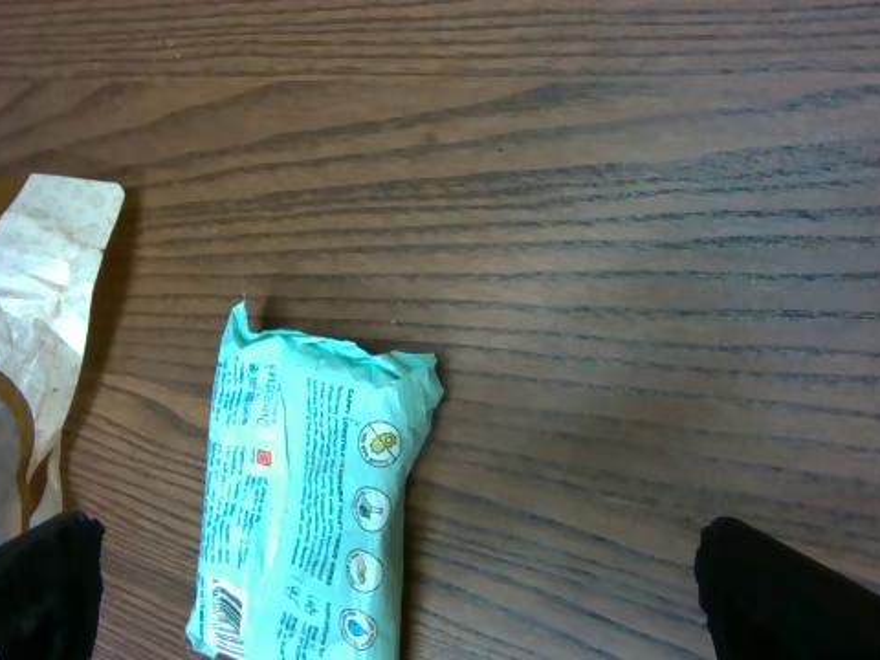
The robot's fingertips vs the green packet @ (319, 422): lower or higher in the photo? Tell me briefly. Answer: In the photo, the robot's fingertips appear lower than the green packet @ (319, 422).
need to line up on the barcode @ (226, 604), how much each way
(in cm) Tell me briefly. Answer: Roughly 6.1 cm to the left and 9.0 cm down.
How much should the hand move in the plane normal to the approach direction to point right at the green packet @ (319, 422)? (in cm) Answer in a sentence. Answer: In the gripper frame, pointing the fingers straight at the green packet @ (319, 422) calls for a shift of 2.8 cm to the left and 2.7 cm down.
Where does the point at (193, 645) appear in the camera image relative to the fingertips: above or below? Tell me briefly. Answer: The point at (193, 645) appears below the fingertips in the camera image.
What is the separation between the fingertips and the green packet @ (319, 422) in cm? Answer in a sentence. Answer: The green packet @ (319, 422) is 8.5 cm away.
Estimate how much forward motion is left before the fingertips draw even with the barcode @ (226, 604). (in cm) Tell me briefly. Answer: Close to 6.5 cm.
